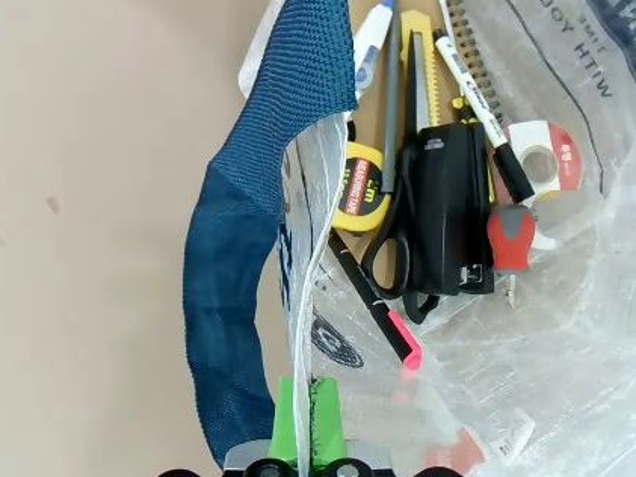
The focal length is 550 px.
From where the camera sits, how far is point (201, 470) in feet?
1.292

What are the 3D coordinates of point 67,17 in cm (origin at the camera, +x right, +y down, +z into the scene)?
(-19.6, -17.4, 37.4)

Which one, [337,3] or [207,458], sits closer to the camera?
[337,3]

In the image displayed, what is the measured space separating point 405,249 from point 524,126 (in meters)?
0.116

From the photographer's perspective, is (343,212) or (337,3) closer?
(337,3)

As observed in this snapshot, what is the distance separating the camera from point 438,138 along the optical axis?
0.334 metres

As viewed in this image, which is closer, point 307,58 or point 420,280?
point 307,58

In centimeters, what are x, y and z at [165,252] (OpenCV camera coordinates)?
(-11.0, 1.0, 38.6)

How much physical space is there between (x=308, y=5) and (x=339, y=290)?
255 mm

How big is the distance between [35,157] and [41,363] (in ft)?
0.522

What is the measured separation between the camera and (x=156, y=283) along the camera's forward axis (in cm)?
38.6

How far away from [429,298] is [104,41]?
0.303 m

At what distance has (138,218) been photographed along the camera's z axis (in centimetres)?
38.4

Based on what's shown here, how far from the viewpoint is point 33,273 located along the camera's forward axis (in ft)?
1.248

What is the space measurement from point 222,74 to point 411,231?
0.580 ft

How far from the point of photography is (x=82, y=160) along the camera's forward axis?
14.95 inches

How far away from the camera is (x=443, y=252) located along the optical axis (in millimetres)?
331

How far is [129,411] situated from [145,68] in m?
0.259

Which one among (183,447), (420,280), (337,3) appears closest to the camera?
(337,3)

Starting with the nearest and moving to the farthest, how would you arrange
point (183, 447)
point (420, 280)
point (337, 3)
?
point (337, 3)
point (420, 280)
point (183, 447)

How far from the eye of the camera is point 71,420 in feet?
1.266

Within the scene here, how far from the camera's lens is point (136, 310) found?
1.267 ft

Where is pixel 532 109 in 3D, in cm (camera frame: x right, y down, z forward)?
(16.0, -9.7, 38.0)
